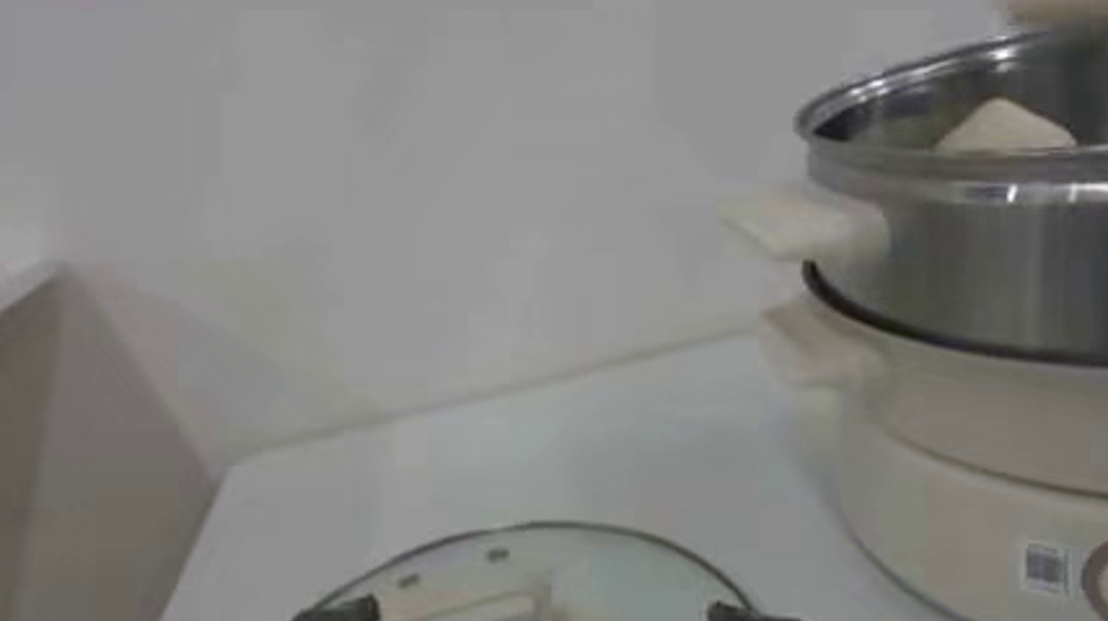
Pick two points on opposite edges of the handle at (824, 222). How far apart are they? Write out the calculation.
Actual span ~ 6.8 cm
Endpoints: (728, 222), (886, 222)
Span in the image = 886 - 728 = 158 px
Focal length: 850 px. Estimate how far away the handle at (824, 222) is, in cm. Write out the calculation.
Depth = focal length * actual span / span in the image = 850 * 6.8 / 158 = 36.6 cm
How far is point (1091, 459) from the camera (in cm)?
30.8
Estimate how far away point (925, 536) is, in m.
0.386
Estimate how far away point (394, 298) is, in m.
0.689
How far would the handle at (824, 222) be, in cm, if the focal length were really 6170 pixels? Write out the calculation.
Depth = focal length * actual span / span in the image = 6170 * 6.8 / 158 = 265.5 cm
